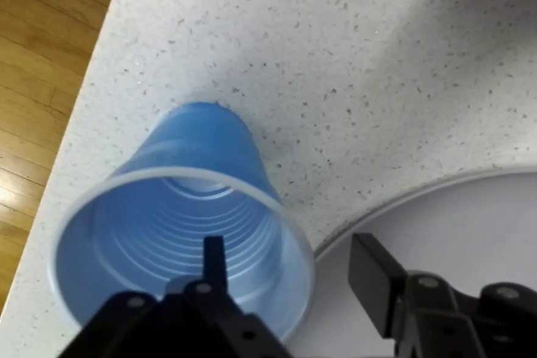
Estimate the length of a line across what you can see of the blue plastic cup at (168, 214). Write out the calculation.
Physical span: about 7.1 cm
Edges: (70, 208), (296, 224)
Span in pixels = sqrt((296 - 70)^2 + (224 - 208)^2) = 227 px
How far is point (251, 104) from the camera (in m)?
0.239
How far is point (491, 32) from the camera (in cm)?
21.6
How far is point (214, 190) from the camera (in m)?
0.264
